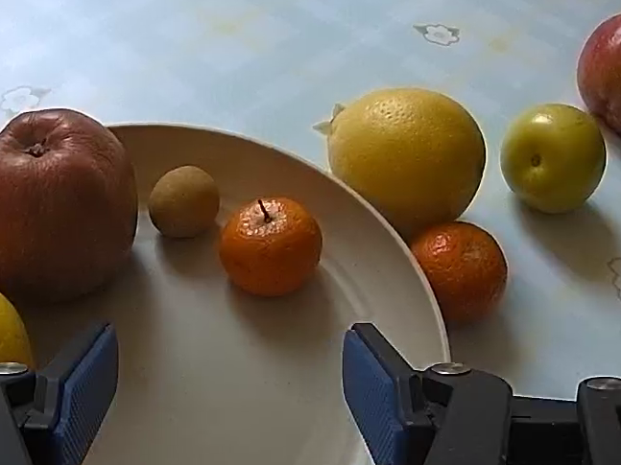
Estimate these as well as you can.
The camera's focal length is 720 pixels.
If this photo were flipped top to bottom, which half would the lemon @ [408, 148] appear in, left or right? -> right
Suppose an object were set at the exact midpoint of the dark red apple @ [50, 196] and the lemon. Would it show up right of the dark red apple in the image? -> yes
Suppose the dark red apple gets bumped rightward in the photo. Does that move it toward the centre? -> yes
